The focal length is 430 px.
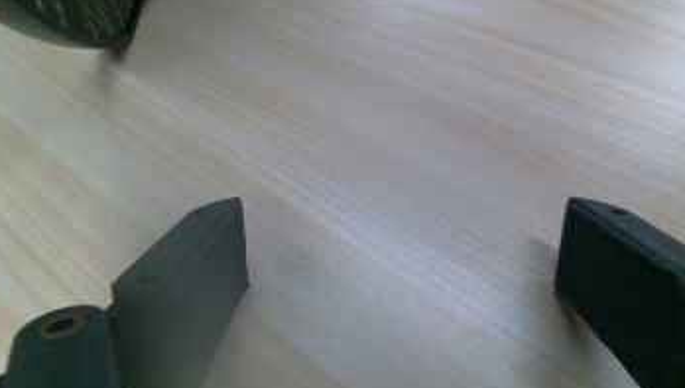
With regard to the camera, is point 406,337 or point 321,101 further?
point 321,101

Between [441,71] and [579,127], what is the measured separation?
0.045 metres

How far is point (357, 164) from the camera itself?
12.3 cm

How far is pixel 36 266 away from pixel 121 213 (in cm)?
2.4

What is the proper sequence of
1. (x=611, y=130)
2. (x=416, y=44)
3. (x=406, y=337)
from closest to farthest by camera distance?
(x=406, y=337)
(x=611, y=130)
(x=416, y=44)

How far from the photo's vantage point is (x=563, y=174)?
11.5 centimetres

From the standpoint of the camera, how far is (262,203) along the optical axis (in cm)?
11.9

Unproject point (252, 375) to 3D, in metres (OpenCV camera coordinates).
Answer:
(-0.020, 0.041, 0.098)

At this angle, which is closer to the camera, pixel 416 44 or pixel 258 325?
pixel 258 325

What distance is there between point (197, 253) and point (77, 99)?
0.344 ft

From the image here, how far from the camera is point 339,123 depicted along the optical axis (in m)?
0.130

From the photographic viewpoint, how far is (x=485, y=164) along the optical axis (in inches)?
4.67

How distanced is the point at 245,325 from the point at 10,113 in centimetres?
11.1

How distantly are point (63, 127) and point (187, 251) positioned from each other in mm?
98

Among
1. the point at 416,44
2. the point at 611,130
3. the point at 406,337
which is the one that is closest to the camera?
the point at 406,337

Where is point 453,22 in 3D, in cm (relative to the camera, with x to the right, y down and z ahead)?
(3.9, -6.0, 14.8)

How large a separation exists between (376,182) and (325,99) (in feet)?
0.113

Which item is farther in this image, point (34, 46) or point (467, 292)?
point (34, 46)

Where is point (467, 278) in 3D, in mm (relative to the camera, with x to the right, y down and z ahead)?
(31, 21, 104)

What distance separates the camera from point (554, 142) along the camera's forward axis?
120 millimetres

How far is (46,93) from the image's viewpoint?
14.7cm

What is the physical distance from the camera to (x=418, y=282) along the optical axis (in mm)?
104

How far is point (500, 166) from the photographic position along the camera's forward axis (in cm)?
11.8
